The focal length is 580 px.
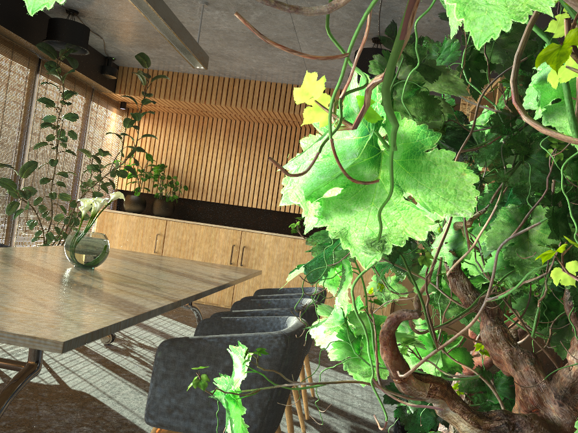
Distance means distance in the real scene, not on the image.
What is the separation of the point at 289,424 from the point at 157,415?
1116 millimetres

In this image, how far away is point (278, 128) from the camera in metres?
9.64

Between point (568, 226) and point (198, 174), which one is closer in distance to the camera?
point (568, 226)

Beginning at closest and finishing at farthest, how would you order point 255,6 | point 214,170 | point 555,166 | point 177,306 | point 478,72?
point 555,166, point 478,72, point 177,306, point 255,6, point 214,170

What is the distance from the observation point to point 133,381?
458cm

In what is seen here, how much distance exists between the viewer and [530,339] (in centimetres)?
221

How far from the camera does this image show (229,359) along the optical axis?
2.51 meters

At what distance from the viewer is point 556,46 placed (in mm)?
216

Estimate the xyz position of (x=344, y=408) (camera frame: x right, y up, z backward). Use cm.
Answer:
(44, -155, -466)

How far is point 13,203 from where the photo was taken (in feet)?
22.3

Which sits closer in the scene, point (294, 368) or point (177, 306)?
point (294, 368)

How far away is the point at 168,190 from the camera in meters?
9.72

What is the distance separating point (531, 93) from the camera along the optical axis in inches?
16.5

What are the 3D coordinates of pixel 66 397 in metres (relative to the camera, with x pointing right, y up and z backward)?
(-1.56, -1.26, -4.00)

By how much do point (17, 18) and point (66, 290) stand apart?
4.63 meters

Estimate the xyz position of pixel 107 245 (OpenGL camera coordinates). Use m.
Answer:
(-1.23, -0.20, -3.87)

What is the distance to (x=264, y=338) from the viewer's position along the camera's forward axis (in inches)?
99.0

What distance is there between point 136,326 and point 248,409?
4.49 meters

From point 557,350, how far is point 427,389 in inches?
16.4

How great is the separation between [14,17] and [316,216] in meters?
6.93

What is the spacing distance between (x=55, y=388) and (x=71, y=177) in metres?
5.03

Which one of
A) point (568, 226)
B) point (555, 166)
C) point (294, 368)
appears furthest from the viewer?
point (294, 368)

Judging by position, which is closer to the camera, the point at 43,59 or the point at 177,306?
the point at 177,306
